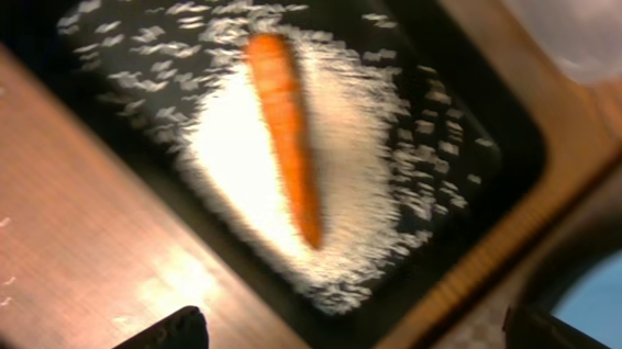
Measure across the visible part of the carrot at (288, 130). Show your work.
Actual size ≈ 12.7 cm
Edge pixels: (263, 34), (319, 246)
Apparent size = √((319 - 263)² + (246 - 34)²) = 219 px
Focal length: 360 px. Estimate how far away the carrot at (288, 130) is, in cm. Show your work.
Distance from the camera = focal length × actual size / apparent size = 360 × 12.7 / 219 = 20.9 cm
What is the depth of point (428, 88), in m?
0.239
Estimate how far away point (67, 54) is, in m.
0.205
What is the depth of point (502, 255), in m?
0.259
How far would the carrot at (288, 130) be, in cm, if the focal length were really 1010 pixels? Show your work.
Distance from the camera = focal length × actual size / apparent size = 1010 × 12.7 / 219 = 58.6 cm
